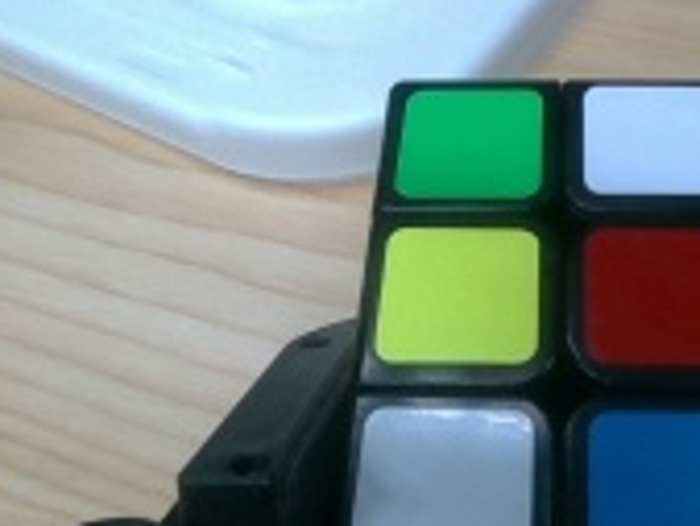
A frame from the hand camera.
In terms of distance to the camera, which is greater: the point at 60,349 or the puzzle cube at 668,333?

Probably the point at 60,349.

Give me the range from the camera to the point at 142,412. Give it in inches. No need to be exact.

It's 6 inches away.

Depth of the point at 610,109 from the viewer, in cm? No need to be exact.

Maybe 9 centimeters.

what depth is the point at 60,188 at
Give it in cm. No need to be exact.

I'd say 19 centimeters.

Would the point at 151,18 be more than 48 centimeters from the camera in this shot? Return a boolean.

False

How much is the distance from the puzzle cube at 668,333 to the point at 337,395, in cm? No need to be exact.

Around 3 centimeters.

